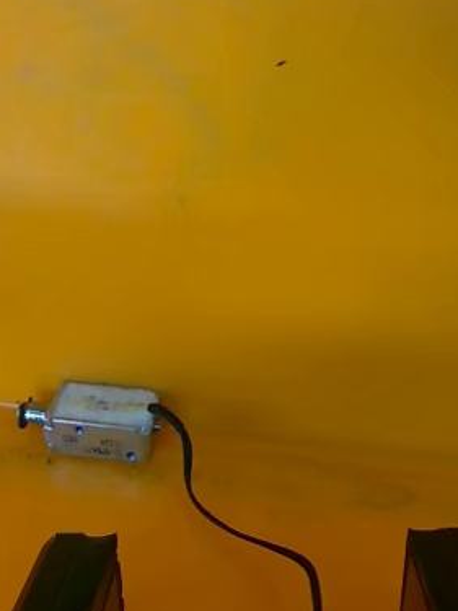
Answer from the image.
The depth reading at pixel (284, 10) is 0.090 metres.
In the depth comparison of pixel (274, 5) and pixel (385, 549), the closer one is pixel (274, 5).
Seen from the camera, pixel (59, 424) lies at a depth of 0.132 metres.
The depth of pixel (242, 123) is 0.101 metres.
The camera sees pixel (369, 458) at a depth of 0.141 metres.
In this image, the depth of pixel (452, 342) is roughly 0.122 metres.
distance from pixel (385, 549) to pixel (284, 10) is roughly 0.100 metres
